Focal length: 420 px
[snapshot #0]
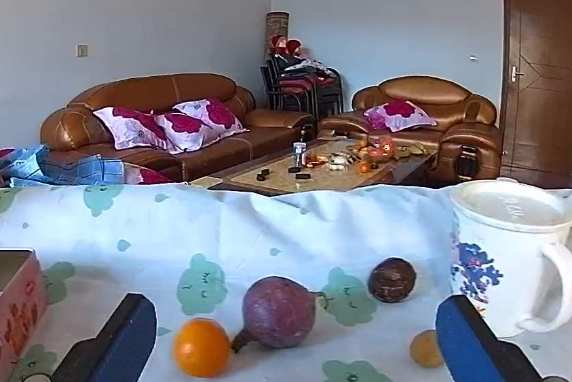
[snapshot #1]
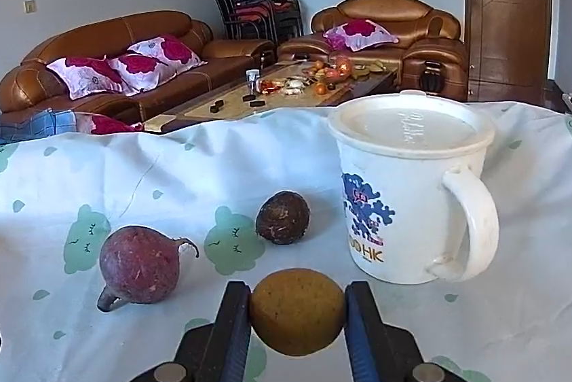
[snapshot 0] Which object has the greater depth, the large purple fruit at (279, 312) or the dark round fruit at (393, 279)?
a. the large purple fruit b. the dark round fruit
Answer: b.
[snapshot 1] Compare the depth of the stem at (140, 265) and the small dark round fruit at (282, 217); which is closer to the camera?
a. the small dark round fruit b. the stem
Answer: b.
